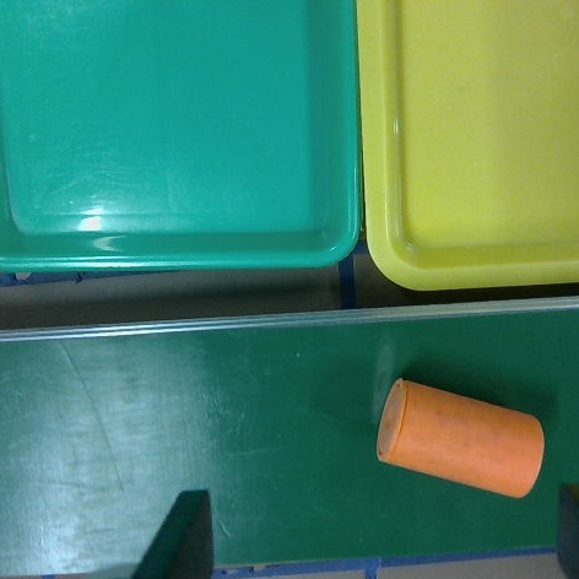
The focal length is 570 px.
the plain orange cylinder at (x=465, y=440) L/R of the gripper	Right.
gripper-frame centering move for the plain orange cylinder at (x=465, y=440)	5.6 cm right and 3.8 cm down.
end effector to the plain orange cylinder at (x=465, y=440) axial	14.6 cm.
